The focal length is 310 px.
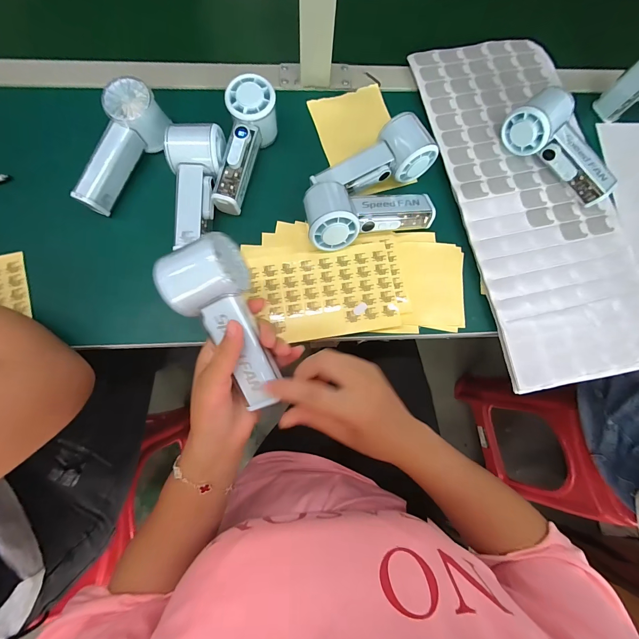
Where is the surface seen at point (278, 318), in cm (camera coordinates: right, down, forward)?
(-4.7, -0.2, 35.5)

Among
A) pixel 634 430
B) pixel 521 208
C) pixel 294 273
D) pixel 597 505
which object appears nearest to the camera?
pixel 294 273

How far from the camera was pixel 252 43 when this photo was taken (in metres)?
0.45

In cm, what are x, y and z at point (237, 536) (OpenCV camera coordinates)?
(-6.9, 18.2, 26.2)

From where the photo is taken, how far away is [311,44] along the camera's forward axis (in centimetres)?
37.9

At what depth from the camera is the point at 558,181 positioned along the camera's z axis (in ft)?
1.34

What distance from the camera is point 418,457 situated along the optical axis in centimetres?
30.5

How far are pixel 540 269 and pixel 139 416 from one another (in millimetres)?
646

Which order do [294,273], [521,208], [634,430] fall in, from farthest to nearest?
[634,430], [521,208], [294,273]

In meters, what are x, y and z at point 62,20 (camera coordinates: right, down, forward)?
(-0.589, -0.685, 0.716)

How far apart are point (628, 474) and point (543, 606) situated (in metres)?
0.47

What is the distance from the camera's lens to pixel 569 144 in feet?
1.26

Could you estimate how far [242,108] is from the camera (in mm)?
363

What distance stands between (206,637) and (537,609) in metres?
0.24

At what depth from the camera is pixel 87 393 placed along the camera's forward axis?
1.107ft

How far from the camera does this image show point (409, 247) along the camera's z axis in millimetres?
386

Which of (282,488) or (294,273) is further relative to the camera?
(282,488)

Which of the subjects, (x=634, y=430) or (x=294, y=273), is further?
(x=634, y=430)

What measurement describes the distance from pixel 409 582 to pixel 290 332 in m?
0.24

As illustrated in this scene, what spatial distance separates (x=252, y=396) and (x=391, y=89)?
0.46m

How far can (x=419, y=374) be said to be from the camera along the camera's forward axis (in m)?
0.52

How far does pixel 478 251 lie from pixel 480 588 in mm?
331
